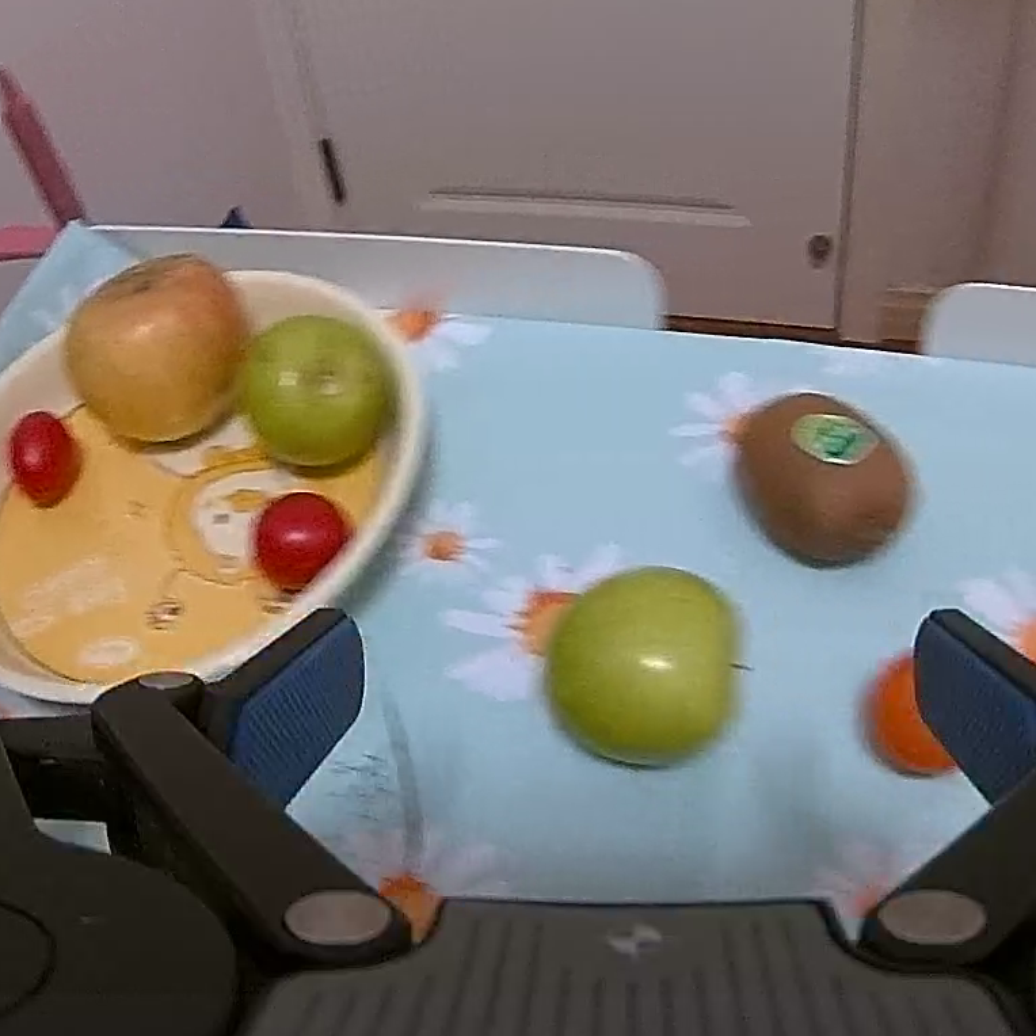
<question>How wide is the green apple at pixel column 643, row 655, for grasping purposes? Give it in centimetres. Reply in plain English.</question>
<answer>The green apple at pixel column 643, row 655 is approximately 4.9 centimeters in width.</answer>
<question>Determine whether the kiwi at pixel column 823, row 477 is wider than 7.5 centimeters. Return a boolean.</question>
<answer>false</answer>
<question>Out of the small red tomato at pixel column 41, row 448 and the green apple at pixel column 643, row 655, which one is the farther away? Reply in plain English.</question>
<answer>From the camera's viewpoint, the farther of the small red tomato at pixel column 41, row 448 and the green apple at pixel column 643, row 655 is the small red tomato.</answer>
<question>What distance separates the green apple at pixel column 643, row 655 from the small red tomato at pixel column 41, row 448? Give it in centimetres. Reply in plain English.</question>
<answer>distance from the green apple at pixel column 643, row 655 to the small red tomato at pixel column 41, row 448 is roughly 24.6 centimeters</answer>
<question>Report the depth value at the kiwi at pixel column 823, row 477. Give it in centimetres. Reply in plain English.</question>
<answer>The distance from the camera to the kiwi at pixel column 823, row 477 is 30.5 centimeters.</answer>
